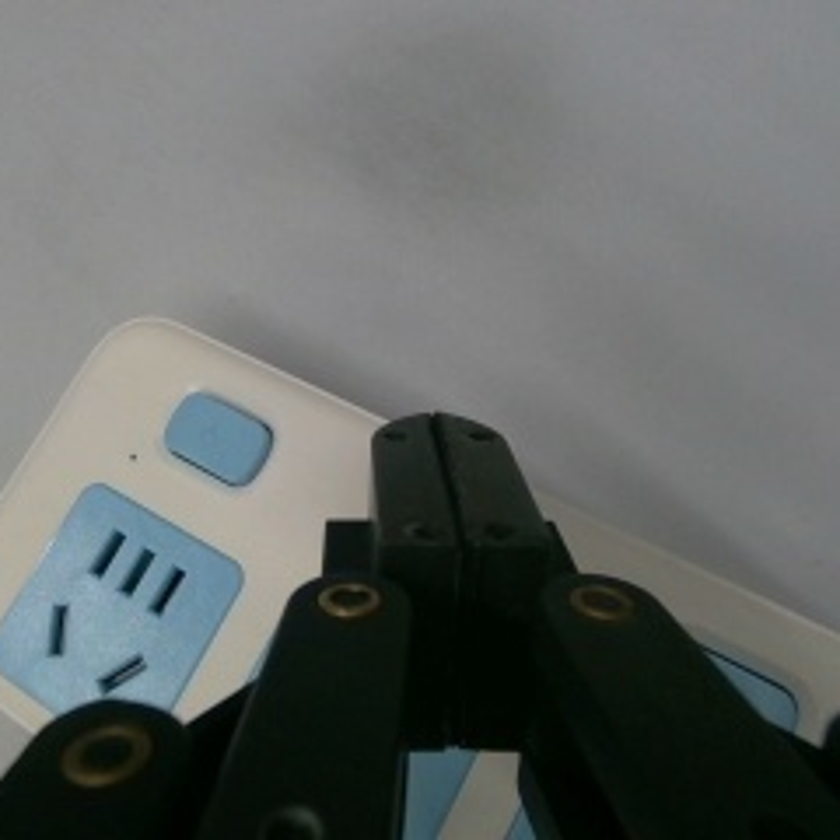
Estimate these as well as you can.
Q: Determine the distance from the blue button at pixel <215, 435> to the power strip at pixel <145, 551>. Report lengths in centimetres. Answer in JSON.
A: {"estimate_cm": 2.2}
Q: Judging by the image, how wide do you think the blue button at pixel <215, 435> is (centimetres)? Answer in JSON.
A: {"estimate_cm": 1.1}
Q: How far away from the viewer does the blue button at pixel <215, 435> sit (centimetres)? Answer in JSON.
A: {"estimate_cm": 12.7}
